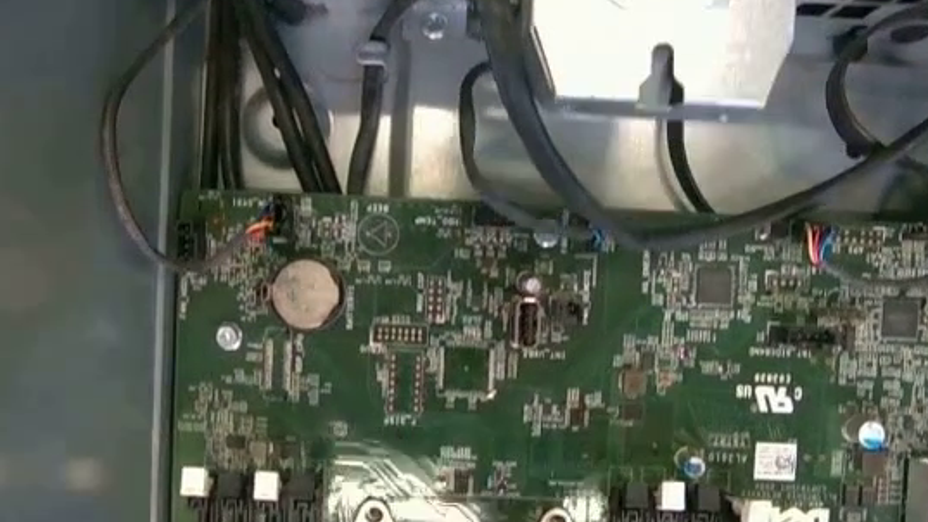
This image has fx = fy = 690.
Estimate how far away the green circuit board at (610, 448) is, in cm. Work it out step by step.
Real size: about 22.7 cm
Endpoints: (175, 437), (916, 456)
Size in the image = sqrt((916 - 175)^2 + (456 - 437)^2) = 741 px
Depth = focal length * real size / size in the image = 690 * 22.7 / 741 = 21.1 cm
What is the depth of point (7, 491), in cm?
13.1
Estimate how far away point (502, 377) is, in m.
0.21
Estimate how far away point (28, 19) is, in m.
0.13
